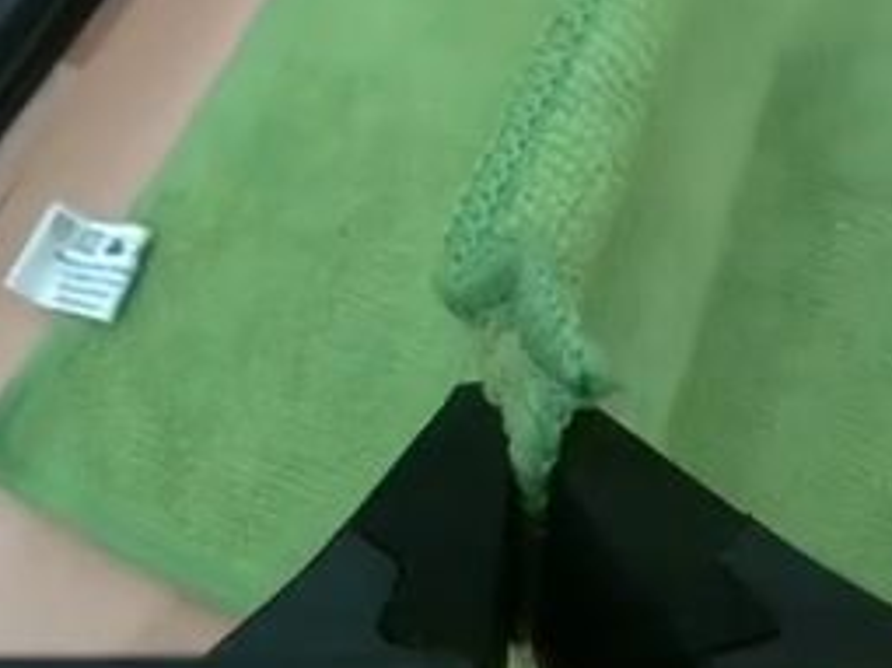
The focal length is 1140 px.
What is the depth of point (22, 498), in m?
0.213
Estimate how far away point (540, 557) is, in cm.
9.0
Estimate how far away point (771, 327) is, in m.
0.187
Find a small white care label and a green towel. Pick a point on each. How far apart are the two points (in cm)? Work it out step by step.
Small white care label: pixel (75, 274), depth ≈ 23.3 cm
Green towel: pixel (802, 12), depth ≈ 21.3 cm
Difference in the image plane ≈ 15.1 cm
Depth difference = 23.3 - 21.3 = 2.0 cm
Total distance = sqrt(difference in the image plane^2 + depth difference^2) = sqrt(15.1^2 + 2.0^2) = 15.2 cm
